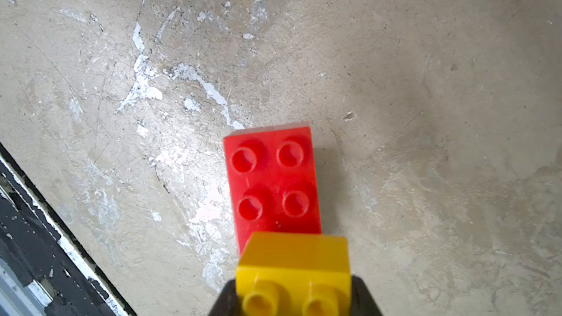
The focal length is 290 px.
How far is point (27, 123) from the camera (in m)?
0.247
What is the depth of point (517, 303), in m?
0.247
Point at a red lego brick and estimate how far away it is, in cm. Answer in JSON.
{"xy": [270, 164], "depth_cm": 10.5}
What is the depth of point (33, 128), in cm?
24.8
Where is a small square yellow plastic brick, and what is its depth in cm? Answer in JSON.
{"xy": [293, 267], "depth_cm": 8.0}
